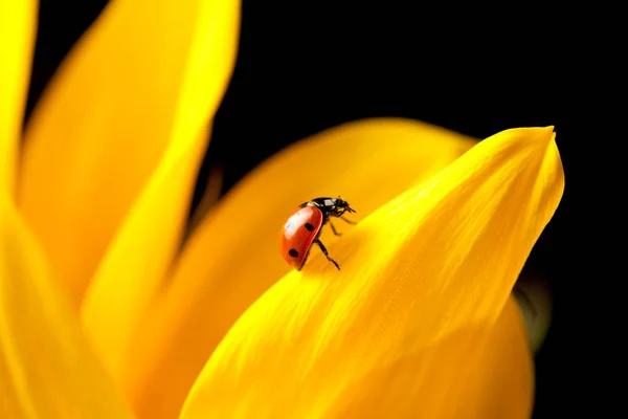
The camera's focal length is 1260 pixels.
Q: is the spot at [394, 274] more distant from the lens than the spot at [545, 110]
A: No
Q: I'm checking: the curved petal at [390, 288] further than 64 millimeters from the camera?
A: Yes
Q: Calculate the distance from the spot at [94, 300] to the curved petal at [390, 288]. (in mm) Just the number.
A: 31
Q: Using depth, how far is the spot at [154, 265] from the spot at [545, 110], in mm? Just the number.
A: 54
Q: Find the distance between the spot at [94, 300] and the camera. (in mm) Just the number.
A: 116
